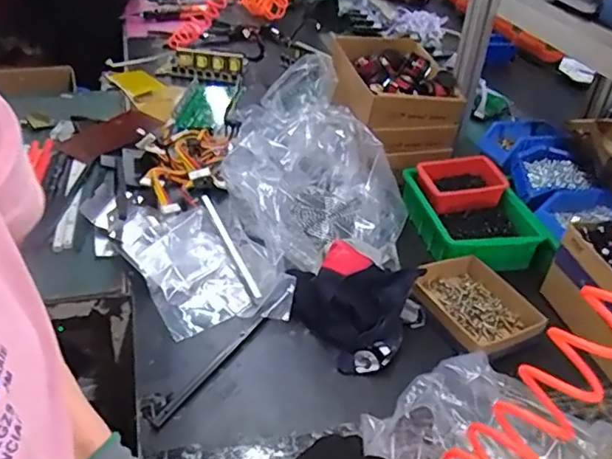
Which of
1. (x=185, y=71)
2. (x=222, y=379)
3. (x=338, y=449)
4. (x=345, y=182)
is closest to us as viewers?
(x=338, y=449)

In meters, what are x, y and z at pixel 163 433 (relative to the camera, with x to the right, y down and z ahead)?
(-0.163, 0.234, 0.673)

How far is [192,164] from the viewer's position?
3.582 ft

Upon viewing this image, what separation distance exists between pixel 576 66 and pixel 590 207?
80.8 centimetres

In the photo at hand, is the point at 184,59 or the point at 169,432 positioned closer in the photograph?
the point at 169,432

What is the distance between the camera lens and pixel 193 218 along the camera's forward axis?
973mm

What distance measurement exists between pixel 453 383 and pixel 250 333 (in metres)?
0.28

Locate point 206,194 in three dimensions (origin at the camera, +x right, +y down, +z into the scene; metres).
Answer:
(-0.179, -0.063, 1.052)

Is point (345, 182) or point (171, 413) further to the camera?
point (345, 182)

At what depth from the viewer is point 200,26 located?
65.72 inches

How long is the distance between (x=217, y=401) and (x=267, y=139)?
0.51m

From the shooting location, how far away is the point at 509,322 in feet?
2.78

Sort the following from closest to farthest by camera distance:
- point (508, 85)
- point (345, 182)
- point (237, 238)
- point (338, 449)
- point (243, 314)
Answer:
point (338, 449)
point (243, 314)
point (237, 238)
point (345, 182)
point (508, 85)

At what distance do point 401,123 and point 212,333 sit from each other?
515 mm

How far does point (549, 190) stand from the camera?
99.0 cm

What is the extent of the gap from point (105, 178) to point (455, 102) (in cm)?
65.8

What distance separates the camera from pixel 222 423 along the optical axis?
27.38 inches

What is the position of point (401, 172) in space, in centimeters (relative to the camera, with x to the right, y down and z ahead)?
(17.6, -10.5, 106.5)

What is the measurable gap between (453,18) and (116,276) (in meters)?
1.58

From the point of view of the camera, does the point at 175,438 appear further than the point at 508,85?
No

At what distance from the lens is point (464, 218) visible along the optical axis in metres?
1.02

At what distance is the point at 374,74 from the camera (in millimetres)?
1131

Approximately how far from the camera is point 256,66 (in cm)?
158.8
